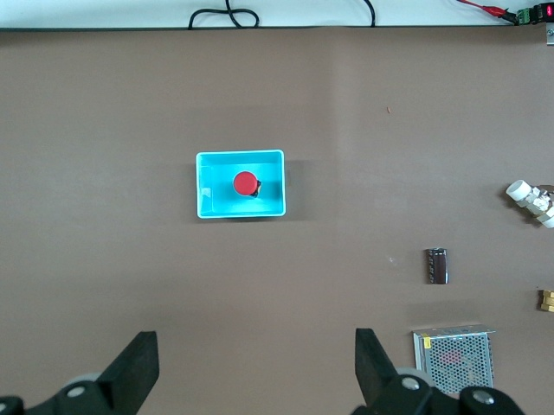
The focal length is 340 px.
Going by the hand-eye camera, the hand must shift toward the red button up.
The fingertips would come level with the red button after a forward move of 15 inches.
